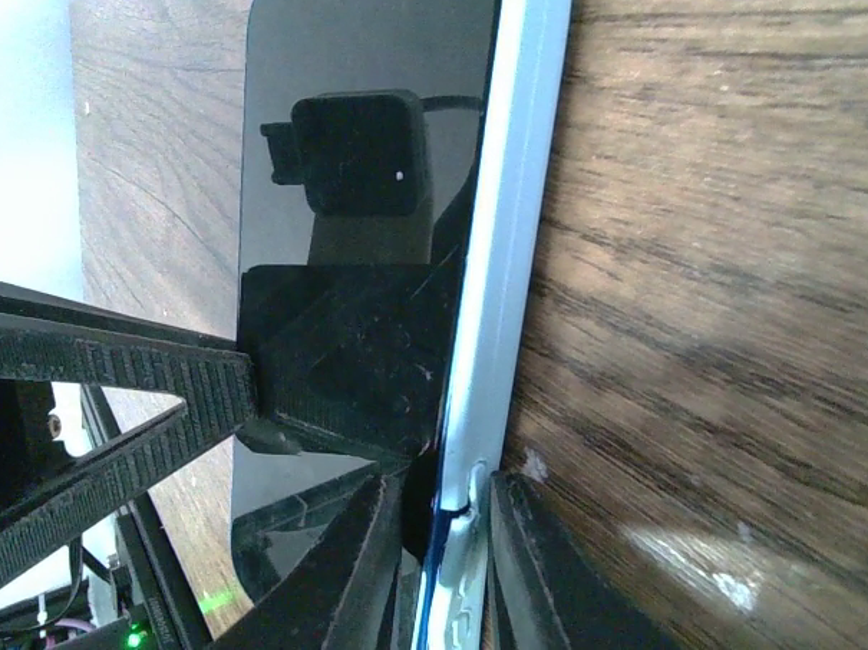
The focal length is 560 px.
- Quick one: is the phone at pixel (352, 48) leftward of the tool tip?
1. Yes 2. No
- 1
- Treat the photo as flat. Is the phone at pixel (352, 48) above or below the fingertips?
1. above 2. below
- 1
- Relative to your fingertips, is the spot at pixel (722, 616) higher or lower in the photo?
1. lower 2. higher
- 1
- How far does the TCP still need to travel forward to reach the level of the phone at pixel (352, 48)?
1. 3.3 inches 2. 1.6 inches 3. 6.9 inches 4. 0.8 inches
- 2
